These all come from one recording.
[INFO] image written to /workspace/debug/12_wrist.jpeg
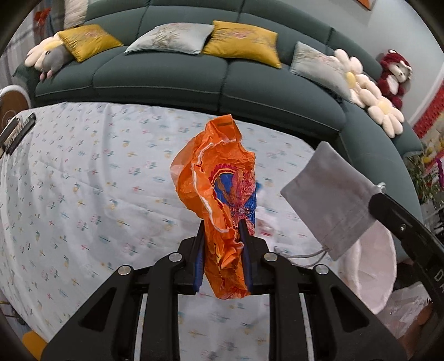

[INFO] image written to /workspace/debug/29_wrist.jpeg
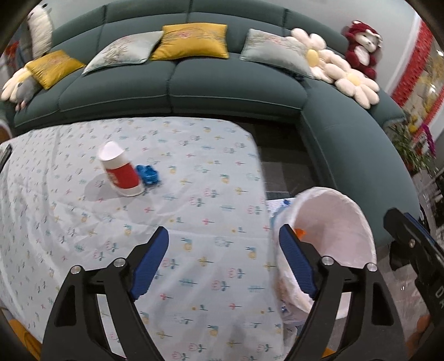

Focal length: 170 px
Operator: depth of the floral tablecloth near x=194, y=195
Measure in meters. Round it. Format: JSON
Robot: {"result_m": 0.28}
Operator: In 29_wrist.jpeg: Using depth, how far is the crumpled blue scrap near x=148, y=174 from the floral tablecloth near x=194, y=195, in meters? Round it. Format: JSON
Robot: {"result_m": 0.09}
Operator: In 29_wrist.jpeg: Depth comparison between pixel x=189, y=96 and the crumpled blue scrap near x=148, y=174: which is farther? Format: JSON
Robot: {"result": "pixel x=189, y=96"}
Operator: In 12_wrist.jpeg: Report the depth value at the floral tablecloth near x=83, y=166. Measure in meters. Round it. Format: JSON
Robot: {"result_m": 0.25}
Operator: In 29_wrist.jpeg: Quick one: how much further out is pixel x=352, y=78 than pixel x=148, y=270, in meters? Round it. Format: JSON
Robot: {"result_m": 0.77}
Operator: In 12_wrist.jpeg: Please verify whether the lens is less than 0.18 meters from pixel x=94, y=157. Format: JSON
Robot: {"result": false}
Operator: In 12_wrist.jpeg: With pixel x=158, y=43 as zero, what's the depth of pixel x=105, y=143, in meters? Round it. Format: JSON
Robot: {"result_m": -0.33}
